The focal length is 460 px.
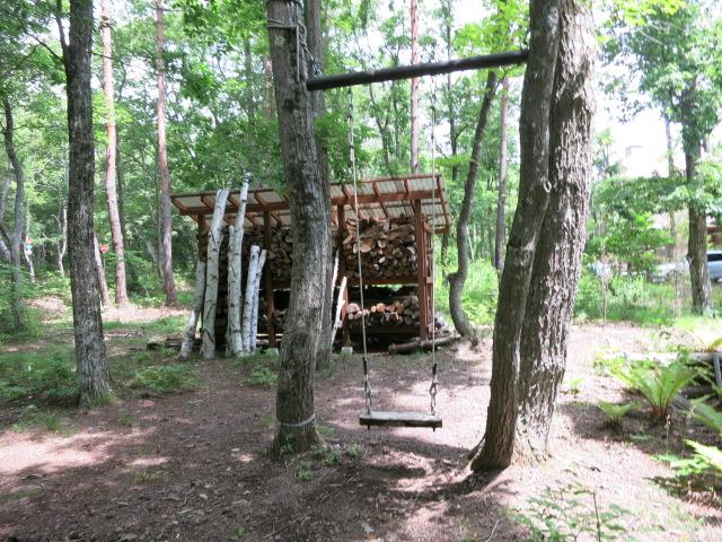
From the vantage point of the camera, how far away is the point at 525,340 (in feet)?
12.3

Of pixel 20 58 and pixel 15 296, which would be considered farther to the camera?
pixel 15 296

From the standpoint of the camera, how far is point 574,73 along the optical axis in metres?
3.51

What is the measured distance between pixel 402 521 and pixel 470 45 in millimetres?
6556

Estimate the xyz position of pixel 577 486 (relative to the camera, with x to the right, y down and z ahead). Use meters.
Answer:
(1.54, 1.53, 3.26)

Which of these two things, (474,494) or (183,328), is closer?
(474,494)

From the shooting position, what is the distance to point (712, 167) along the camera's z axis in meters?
9.82

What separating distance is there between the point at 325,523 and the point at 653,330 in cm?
900

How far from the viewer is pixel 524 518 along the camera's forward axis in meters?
2.76

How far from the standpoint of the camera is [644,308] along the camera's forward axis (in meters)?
11.8

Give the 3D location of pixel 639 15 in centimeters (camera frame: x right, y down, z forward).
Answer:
(340, -313, 561)

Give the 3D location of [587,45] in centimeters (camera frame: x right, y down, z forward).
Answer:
(175, -174, 354)

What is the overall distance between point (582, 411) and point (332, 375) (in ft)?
12.4

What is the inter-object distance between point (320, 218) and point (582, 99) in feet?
7.44

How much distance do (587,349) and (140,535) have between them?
25.0ft

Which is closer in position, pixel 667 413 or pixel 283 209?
pixel 667 413

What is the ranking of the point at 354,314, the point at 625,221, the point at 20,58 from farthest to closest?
the point at 625,221 → the point at 354,314 → the point at 20,58

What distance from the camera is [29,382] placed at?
6.84 metres

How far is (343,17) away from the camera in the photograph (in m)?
10.4

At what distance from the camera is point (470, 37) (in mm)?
6352

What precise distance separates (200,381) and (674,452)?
6086 millimetres

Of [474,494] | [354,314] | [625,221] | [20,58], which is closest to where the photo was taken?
[474,494]

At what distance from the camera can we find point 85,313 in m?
5.50
